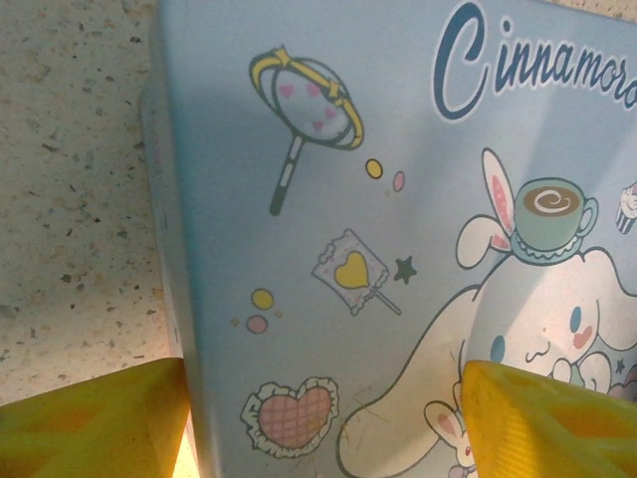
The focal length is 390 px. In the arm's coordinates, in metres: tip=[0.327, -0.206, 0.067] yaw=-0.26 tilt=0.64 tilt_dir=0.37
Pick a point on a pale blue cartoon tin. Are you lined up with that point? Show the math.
Pale blue cartoon tin: at (394, 183)
Where the gripper would land, going straight down: (323, 380)
Error right in the picture ≈ 0.007 m
Error up in the picture ≈ 0.046 m
Picture right, in the arm's axes = (cos(yaw), sin(yaw)) = (cos(-0.26), sin(-0.26)) = (0.966, -0.257)
Picture up, in the arm's axes = (-sin(yaw), cos(yaw)) = (0.257, 0.966)
Move = error right × picture right + error up × picture up = 0.007 × (0.966, -0.257) + 0.046 × (0.257, 0.966) = (0.019, 0.043) m
Goal = tip + move = (0.327, -0.206) + (0.019, 0.043) = (0.346, -0.163) m
Length of the move = √(0.019² + 0.043²) = 0.047 m
Lined up (within 0.02 m)? 0.047 ≥ 0.02, so no
